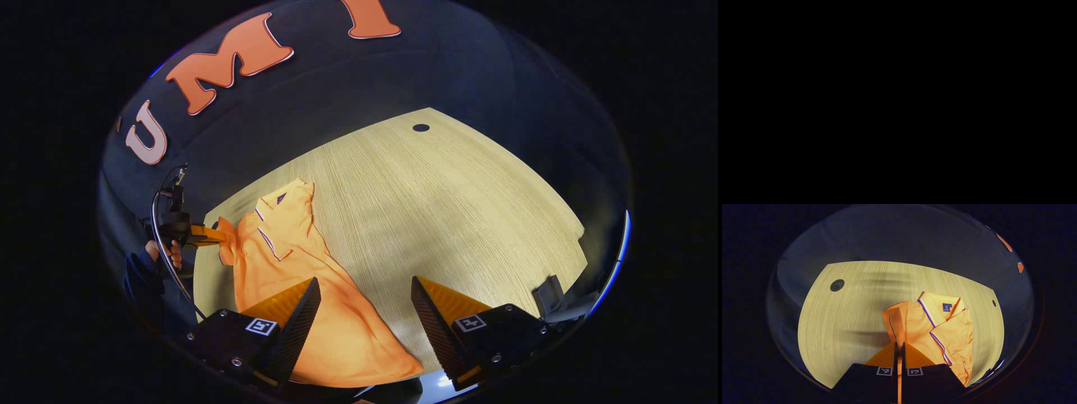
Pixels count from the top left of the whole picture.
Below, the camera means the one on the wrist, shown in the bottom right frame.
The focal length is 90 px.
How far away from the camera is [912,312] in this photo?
0.22 m

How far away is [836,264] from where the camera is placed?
0.932 ft

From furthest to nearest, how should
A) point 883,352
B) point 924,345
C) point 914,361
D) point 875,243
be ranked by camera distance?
point 875,243 → point 924,345 → point 883,352 → point 914,361

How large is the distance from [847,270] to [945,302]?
370 millimetres

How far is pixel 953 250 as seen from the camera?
21.0 centimetres

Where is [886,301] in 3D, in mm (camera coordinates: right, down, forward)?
(-34, -13, 237)

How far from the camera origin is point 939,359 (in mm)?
173

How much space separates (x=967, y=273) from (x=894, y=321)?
0.43 metres

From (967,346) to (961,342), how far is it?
3.4 centimetres

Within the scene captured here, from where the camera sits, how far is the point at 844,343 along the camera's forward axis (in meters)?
0.17

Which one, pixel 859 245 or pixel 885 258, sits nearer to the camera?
pixel 859 245

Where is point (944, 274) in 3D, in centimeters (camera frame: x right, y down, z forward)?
(19.5, -15.2, 32.1)

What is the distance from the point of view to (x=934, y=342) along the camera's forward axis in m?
0.19

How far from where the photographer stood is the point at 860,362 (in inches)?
6.25

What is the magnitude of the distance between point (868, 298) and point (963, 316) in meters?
0.30

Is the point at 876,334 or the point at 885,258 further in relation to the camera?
the point at 885,258

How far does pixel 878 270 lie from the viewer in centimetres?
28.4

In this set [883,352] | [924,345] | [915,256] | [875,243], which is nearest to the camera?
[883,352]

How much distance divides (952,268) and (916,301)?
0.843 feet

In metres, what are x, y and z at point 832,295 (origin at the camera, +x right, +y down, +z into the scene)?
(-0.210, -0.036, 0.222)

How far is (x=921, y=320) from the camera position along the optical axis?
217 mm

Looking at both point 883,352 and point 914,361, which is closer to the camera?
point 914,361

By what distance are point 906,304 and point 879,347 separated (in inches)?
5.53
